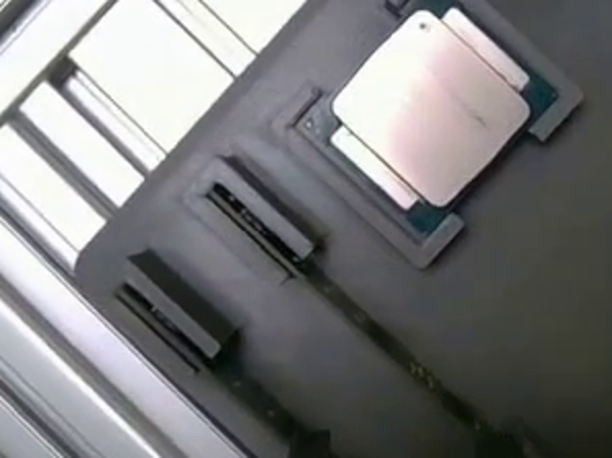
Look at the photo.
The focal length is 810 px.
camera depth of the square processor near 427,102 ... 22 centimetres.
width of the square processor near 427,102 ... 4 centimetres.
